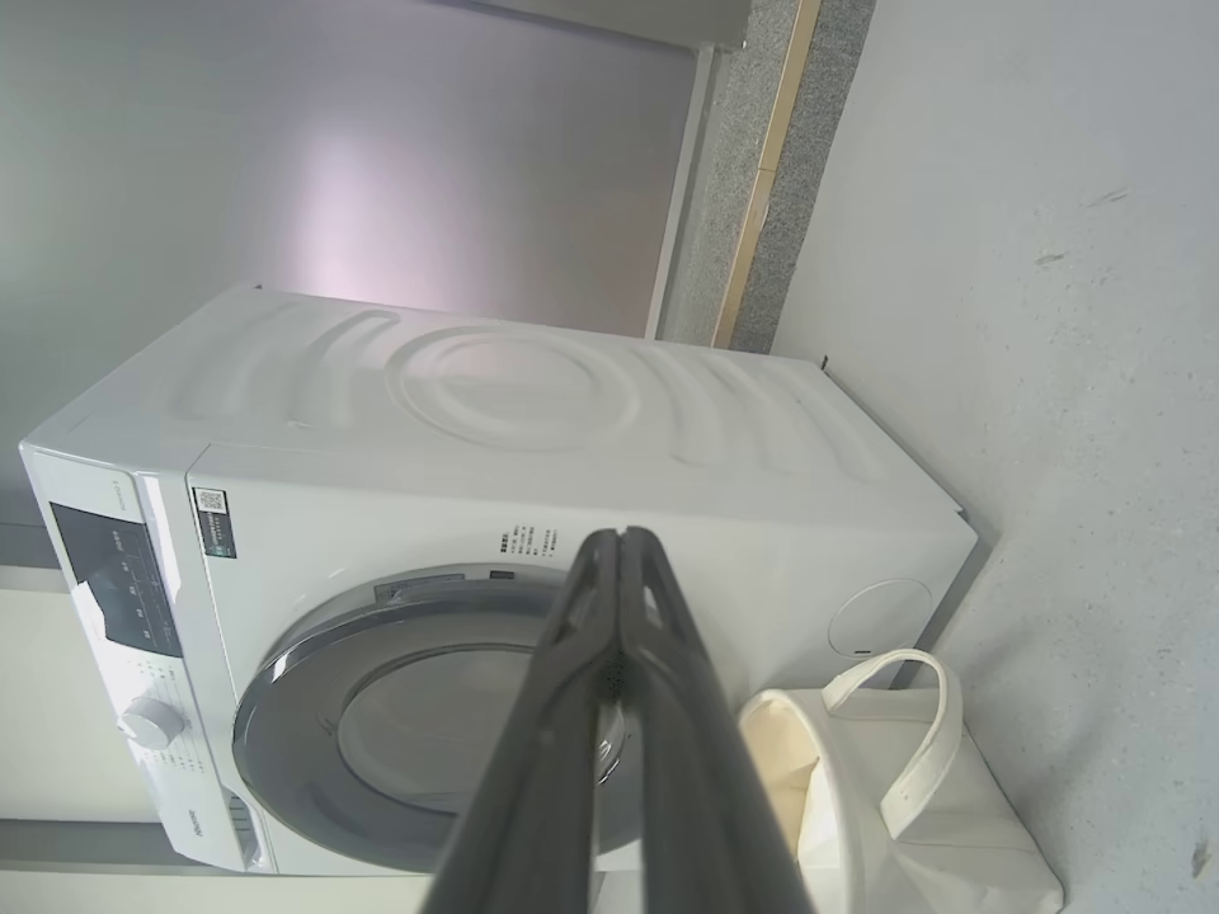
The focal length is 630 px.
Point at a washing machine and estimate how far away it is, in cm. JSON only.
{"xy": [330, 480], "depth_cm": 48.9}
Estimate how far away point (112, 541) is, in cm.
50.6
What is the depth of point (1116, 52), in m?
0.53
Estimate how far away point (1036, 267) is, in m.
0.60
